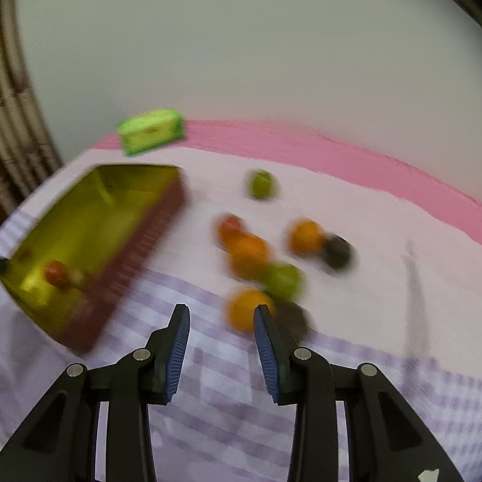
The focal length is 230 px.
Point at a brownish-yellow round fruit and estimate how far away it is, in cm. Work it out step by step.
Pixel: (245, 300)
Opposite edges: (229, 323), (265, 294)
Size in the image = sqrt((265 - 229)^2 + (323 - 294)^2) = 46 px
Physical size ≈ 3.4 cm
Depth = focal length * physical size / size in the image = 230 * 3.4 / 46 = 17.0 cm
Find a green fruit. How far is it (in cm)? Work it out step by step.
Pixel: (282, 280)
Opposite edges: (264, 276), (302, 285)
Size in the image = sqrt((302 - 264)^2 + (285 - 276)^2) = 39 px
Physical size ≈ 3.1 cm
Depth = focal length * physical size / size in the image = 230 * 3.1 / 39 = 18.3 cm
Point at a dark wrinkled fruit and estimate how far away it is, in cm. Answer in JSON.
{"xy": [336, 253], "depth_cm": 18.6}
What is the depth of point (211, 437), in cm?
12.4
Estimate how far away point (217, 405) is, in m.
0.14
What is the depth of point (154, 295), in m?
0.20
